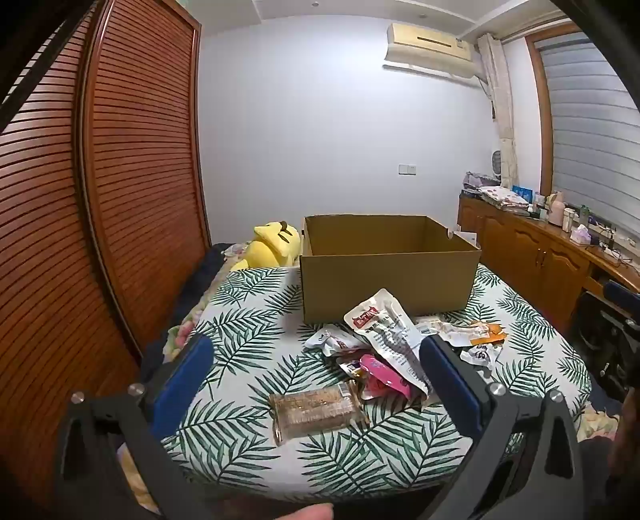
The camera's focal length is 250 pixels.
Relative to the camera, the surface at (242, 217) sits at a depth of 7 feet.
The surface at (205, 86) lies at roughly 5 feet from the camera.
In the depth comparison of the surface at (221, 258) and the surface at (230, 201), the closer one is the surface at (221, 258).
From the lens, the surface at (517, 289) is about 4 feet away.
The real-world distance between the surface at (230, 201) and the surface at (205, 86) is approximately 4 feet.
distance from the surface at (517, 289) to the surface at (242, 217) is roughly 8 feet
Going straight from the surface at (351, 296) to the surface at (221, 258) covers 3 feet.
